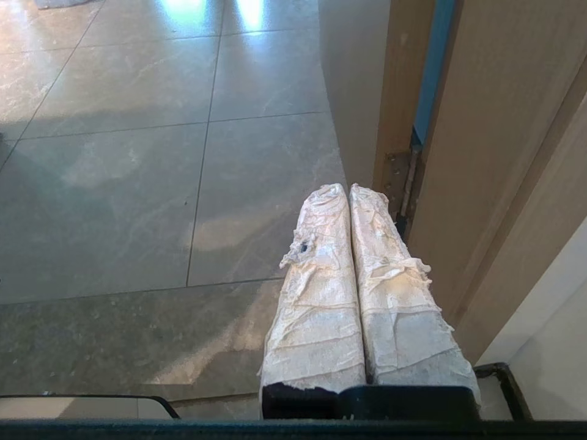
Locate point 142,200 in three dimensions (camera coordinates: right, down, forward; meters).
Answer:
(-0.402, -0.052, 1.072)

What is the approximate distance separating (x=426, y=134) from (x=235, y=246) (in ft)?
1.765

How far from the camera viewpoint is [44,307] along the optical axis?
88.2cm

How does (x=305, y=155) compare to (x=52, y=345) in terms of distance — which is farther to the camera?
(x=305, y=155)

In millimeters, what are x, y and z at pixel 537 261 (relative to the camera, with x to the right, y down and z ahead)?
(281, 47, 439)

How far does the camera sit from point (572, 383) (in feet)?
1.798

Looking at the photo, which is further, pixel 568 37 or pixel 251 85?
pixel 251 85

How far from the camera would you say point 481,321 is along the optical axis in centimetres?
54.4

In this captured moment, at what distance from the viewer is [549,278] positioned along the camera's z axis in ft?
1.584

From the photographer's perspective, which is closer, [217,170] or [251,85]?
[217,170]

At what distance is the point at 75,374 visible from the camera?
77.9 cm

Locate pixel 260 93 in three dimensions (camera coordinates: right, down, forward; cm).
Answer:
(-11.5, -44.0, 137.1)

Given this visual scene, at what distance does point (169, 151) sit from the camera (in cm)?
119.4

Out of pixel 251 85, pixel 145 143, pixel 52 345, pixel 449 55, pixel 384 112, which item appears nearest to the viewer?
pixel 449 55

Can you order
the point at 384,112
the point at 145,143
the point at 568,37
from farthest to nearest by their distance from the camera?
the point at 145,143, the point at 384,112, the point at 568,37

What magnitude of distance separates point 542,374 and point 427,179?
1.222 ft

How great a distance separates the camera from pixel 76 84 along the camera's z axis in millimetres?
1481

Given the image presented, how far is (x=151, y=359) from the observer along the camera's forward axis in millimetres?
787

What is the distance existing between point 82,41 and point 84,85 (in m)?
0.378

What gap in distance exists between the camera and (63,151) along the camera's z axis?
1.232 meters

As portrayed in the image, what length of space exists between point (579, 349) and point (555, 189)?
325 mm

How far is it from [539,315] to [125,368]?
742 mm

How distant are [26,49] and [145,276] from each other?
1398 millimetres
